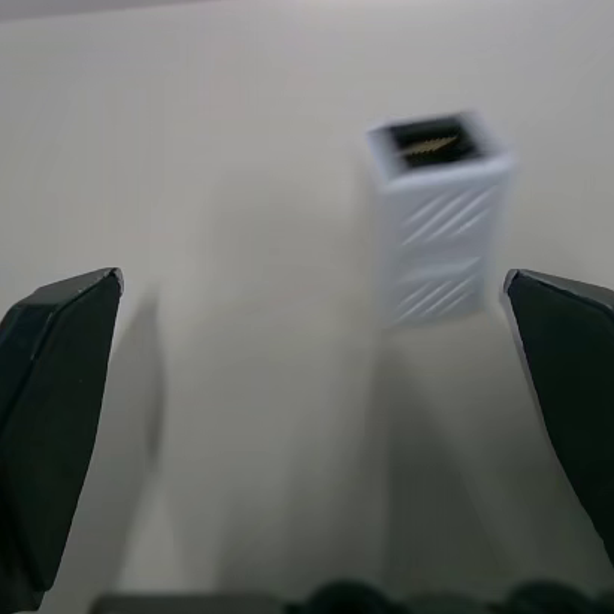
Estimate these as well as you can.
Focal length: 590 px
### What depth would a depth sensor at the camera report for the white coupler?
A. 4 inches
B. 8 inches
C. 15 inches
A

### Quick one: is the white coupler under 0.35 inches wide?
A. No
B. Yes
A

